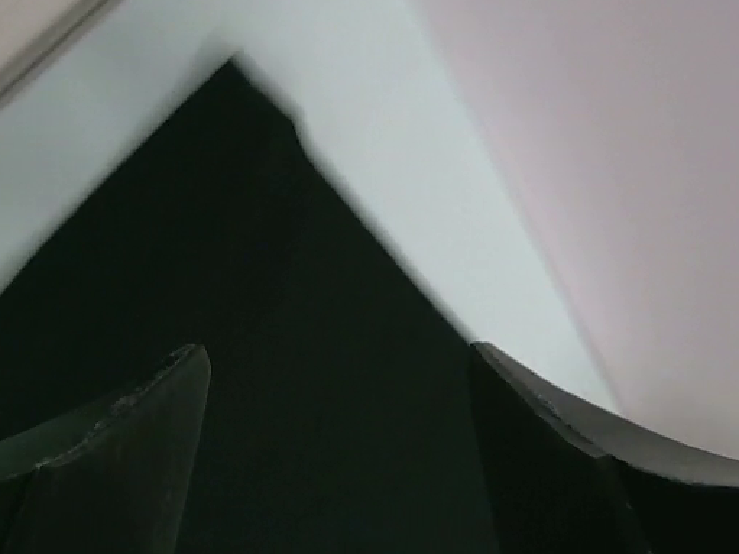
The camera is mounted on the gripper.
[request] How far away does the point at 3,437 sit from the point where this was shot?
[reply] From where the picture was taken, the point at 3,437 is about 0.154 m away.
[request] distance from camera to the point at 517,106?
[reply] In camera coordinates, the point at 517,106 has a depth of 0.250 m.
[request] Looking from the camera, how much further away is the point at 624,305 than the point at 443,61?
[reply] Taking the point at 443,61 as the reference, the point at 624,305 is farther away by 0.073 m.
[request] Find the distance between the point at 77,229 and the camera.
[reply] The image puts the point at 77,229 at a depth of 0.164 m.
